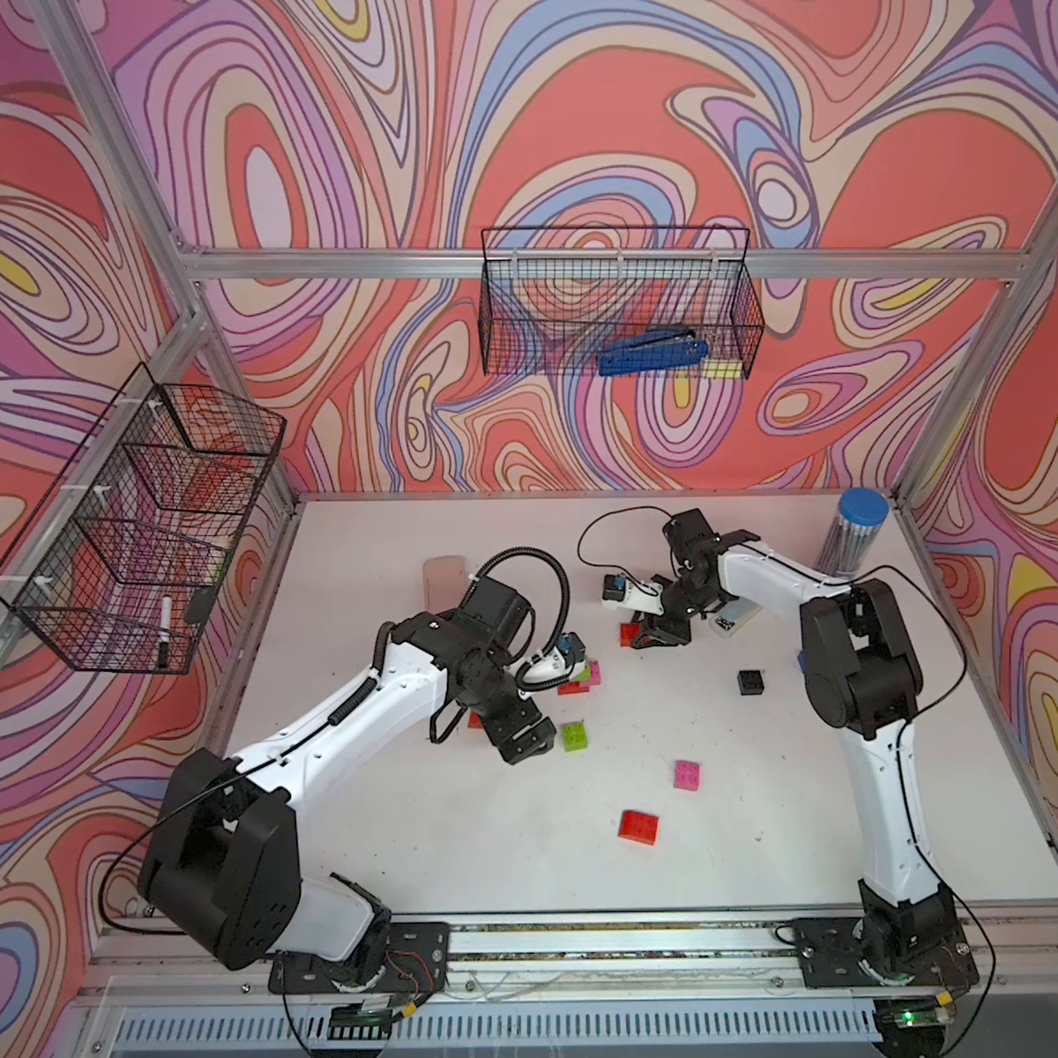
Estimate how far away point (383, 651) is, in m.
0.56
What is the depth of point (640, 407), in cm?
112.8
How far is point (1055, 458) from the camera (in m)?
0.88
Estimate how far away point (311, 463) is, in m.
1.20
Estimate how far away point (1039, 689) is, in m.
0.92
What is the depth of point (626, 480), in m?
1.25
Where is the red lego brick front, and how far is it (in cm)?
(644, 828), 83.1 cm
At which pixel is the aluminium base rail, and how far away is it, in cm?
(684, 987), 73.8 cm
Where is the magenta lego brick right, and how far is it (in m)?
(687, 775), 0.873 m
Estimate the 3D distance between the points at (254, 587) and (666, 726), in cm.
75.8
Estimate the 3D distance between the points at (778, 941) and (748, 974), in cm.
5.2
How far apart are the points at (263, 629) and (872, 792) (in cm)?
90.1
